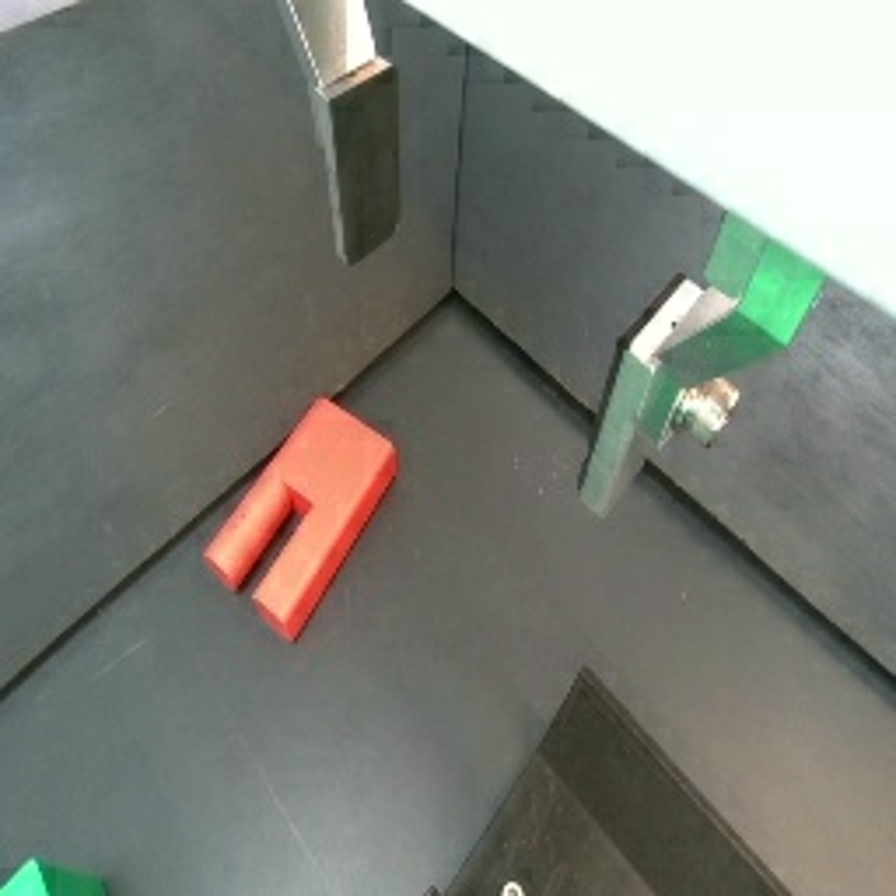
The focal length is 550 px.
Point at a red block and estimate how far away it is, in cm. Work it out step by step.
Pixel: (334, 470)
Endpoints: (255, 481), (349, 548)
Apparent size = sqrt((349 - 255)^2 + (548 - 481)^2) = 115 px
Real size: about 6.2 cm
Distance from the camera = focal length * real size / apparent size = 550 * 6.2 / 115 = 29.7 cm
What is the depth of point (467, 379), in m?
0.383
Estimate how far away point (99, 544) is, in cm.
30.0
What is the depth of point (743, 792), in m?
0.262
